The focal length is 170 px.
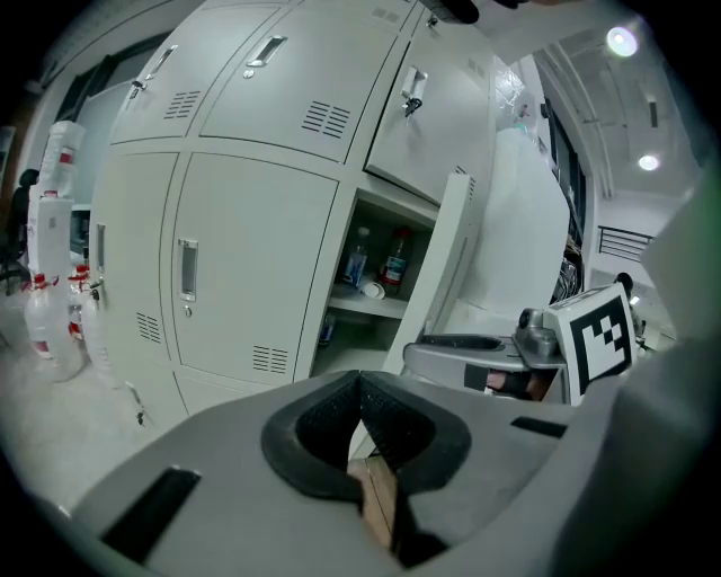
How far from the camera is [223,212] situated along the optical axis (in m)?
0.211

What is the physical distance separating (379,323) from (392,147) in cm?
62.0

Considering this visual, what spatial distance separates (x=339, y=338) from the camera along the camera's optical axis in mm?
583

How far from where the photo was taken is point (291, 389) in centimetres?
7.3

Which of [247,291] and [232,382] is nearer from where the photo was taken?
[247,291]

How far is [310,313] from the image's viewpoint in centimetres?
29.5

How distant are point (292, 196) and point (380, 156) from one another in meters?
0.152

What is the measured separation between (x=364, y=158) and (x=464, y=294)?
0.367 m

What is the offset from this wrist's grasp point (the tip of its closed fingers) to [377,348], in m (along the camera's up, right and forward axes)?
(-0.169, 0.056, 0.483)

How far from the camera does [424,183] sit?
0.263m

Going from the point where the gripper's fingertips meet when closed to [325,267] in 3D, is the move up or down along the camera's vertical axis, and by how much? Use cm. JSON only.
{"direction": "up", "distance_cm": 8.6}

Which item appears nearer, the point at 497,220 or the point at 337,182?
the point at 337,182

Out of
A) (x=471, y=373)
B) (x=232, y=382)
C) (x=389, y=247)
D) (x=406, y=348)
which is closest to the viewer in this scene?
(x=471, y=373)

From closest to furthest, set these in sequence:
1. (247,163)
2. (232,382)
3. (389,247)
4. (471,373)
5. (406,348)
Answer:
1. (471,373)
2. (406,348)
3. (247,163)
4. (232,382)
5. (389,247)

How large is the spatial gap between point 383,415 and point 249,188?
0.315m

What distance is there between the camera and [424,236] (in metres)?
0.513

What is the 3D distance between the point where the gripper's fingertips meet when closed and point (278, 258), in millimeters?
224

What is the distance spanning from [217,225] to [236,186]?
68mm

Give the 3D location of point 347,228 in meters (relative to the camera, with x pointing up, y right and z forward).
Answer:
(0.101, -0.022, 0.280)

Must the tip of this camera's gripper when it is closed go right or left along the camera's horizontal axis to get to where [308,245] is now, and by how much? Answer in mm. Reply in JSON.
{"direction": "left", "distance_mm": 91}

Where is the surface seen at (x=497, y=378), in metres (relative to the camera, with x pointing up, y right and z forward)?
(-0.066, 0.100, 0.095)

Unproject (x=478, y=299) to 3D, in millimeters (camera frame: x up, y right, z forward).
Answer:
(-28, 277, 352)

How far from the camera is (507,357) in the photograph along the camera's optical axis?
100 mm

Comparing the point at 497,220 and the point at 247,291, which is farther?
the point at 497,220

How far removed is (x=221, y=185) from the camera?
19.8 cm

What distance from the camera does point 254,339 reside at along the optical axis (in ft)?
0.927

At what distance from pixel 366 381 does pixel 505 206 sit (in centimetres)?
46.4
